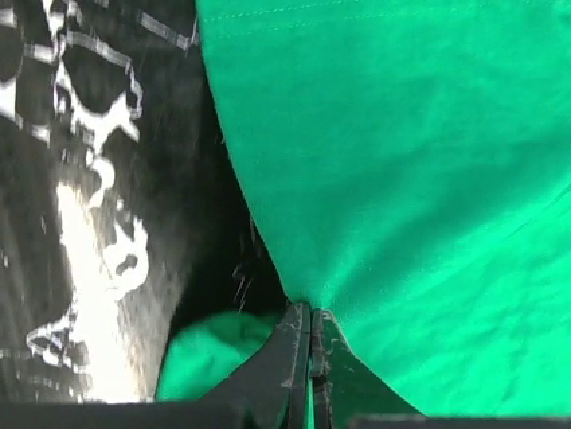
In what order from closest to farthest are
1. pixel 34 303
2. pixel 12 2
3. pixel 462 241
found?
pixel 12 2, pixel 34 303, pixel 462 241

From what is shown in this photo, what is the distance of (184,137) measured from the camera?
7.80 inches

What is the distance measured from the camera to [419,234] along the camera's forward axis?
21.7 centimetres

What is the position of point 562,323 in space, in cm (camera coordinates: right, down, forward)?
(14.4, 5.7, 26.0)

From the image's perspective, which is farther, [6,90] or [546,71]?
[546,71]

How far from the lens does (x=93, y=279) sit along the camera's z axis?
203mm

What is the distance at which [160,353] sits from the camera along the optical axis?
0.217 metres

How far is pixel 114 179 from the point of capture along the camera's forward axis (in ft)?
0.642

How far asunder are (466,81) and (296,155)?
3.07 inches

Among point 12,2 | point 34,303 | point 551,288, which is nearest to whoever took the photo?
point 12,2

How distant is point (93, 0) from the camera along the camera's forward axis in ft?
0.592

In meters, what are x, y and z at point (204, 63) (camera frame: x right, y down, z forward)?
(-0.028, -0.054, 0.193)

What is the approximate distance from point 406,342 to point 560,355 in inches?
3.77

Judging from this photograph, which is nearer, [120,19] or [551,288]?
[120,19]

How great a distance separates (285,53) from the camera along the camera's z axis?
0.196m

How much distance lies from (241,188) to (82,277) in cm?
6.9

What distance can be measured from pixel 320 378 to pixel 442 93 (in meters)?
0.157

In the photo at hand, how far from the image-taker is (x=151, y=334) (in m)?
0.214

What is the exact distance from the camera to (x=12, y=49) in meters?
0.178

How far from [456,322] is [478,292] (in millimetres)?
18

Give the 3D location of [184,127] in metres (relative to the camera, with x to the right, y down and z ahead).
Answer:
(-0.037, -0.032, 0.197)

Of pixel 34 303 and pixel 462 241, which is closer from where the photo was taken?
pixel 34 303

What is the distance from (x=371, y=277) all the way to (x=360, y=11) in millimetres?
103
